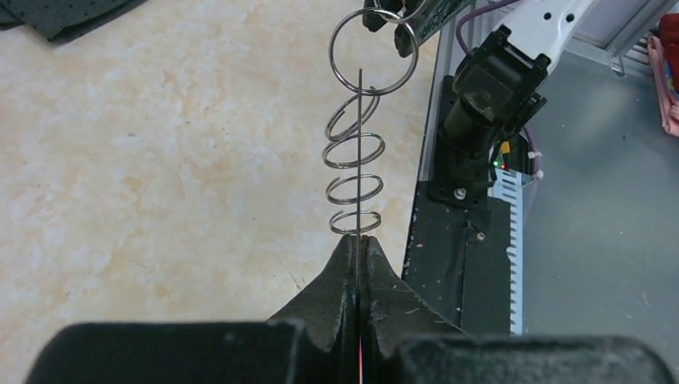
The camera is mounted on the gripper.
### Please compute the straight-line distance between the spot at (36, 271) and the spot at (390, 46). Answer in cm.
The distance is about 47.9 centimetres.

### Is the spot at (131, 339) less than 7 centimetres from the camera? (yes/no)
yes

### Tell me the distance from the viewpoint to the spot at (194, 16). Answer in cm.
Roughly 55.4 centimetres from the viewpoint.

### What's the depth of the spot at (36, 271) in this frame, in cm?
It's roughly 37.3 centimetres from the lens.

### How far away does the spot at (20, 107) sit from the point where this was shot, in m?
The spot at (20, 107) sits about 0.443 metres away.

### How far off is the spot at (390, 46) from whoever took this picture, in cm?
60.4 centimetres from the camera.

